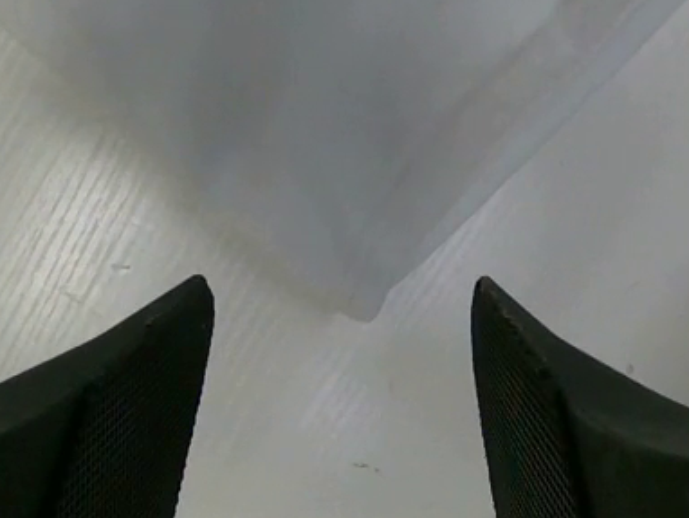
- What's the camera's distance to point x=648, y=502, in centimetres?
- The camera is 5.5 cm from point x=648, y=502.
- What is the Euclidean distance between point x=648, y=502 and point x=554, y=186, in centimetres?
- Somewhere around 23.1 cm.
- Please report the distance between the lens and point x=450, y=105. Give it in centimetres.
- Roughly 25.4 cm from the viewpoint.
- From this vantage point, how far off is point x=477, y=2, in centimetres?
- 24.3 cm or so.
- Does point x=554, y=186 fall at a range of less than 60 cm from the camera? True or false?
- true
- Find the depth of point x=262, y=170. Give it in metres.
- It's roughly 0.249 m from the lens.
